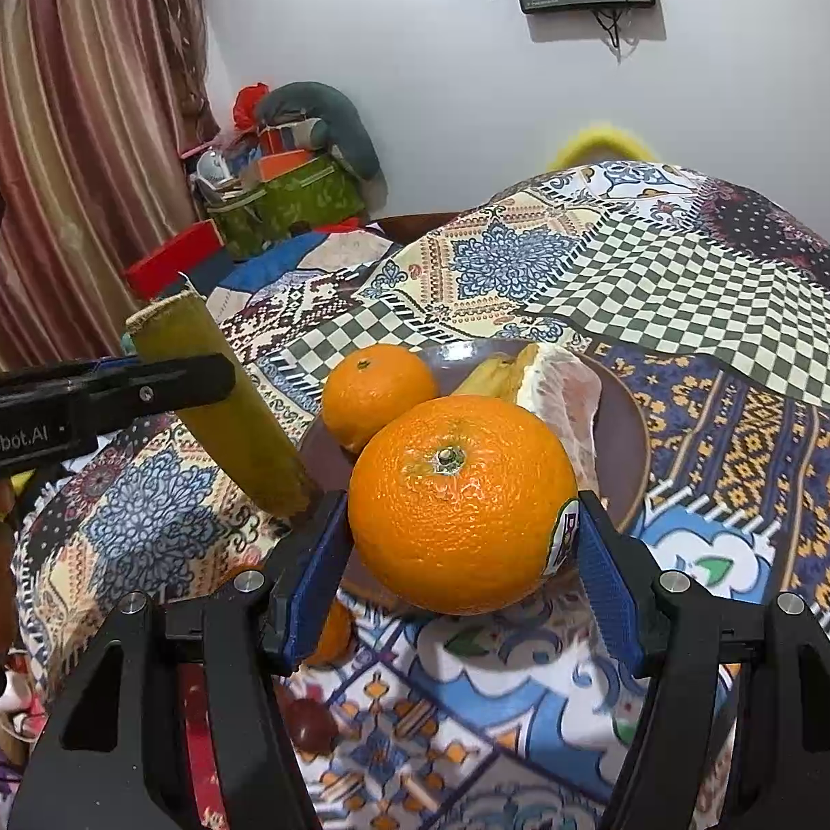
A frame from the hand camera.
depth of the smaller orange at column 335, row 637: 15 centimetres.
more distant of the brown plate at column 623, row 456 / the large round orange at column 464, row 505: The brown plate.
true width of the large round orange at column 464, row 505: 6 centimetres.
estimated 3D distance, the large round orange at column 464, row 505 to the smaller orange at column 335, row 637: 11 centimetres.
